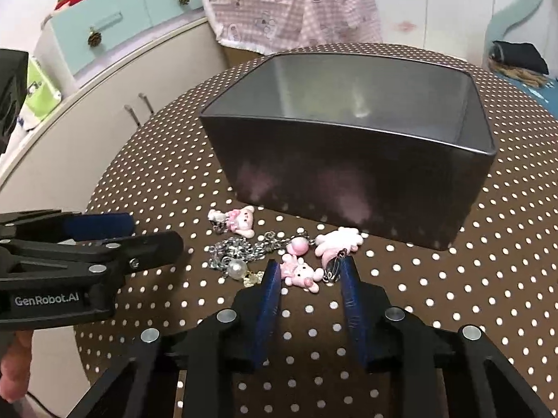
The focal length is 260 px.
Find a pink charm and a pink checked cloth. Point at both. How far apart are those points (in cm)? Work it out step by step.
Pink charm: at (297, 274), depth ≈ 12.8 cm
Pink checked cloth: at (313, 6), depth ≈ 67.4 cm
Difference across the image ≈ 71.0 cm
Depth difference = 67.4 - 12.8 = 54.6 cm
Total distance = √(difference across the image² + depth difference²) = √(71.0² + 54.6²) = 89.6 cm
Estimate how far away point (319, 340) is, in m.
0.108
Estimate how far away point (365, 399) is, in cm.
8.7
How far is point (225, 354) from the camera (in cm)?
5.8
